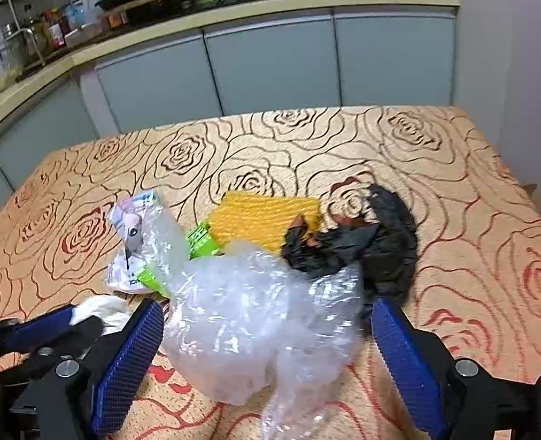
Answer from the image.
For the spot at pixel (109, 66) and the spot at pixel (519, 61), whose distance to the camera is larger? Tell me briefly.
The spot at pixel (109, 66).
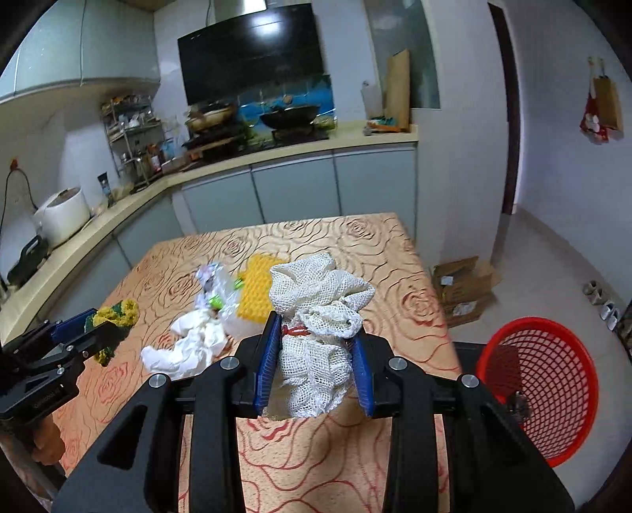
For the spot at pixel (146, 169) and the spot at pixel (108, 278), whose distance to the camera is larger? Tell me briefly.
The spot at pixel (146, 169).
